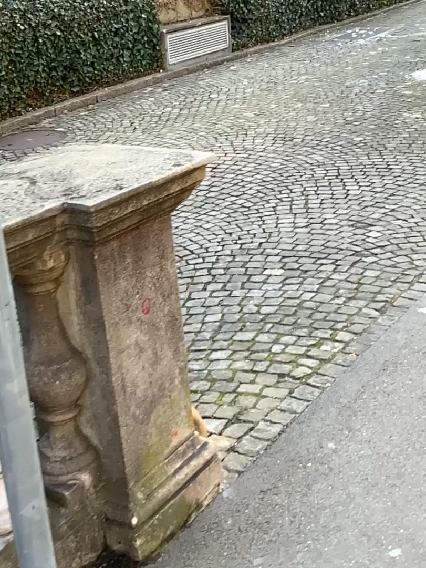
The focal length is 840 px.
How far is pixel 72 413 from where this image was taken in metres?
2.21

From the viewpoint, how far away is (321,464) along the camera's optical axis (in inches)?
108

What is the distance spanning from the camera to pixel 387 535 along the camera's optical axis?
2.42 metres

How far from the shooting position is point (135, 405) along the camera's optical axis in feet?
7.71

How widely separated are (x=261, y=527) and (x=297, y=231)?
2.71 meters

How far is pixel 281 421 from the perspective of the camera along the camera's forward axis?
9.98 ft

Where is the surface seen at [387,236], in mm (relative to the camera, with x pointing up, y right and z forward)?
(273, 997, 4762)

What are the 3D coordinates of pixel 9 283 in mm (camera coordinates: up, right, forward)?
(2, -504, 2073)

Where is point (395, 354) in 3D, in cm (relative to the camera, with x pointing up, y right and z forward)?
(-29, 75, 347)

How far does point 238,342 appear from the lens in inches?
146

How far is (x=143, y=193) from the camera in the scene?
81.0 inches

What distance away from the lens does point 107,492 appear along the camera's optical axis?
7.73 feet

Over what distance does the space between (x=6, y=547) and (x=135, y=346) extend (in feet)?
1.93

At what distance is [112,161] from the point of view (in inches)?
83.4
